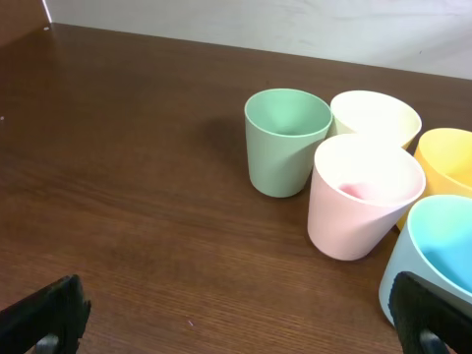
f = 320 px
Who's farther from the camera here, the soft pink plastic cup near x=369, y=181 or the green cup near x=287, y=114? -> green cup
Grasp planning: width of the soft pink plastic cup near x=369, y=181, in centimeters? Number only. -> 10
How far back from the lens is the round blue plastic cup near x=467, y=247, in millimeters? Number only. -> 220
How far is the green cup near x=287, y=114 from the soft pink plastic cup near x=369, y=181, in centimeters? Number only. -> 10
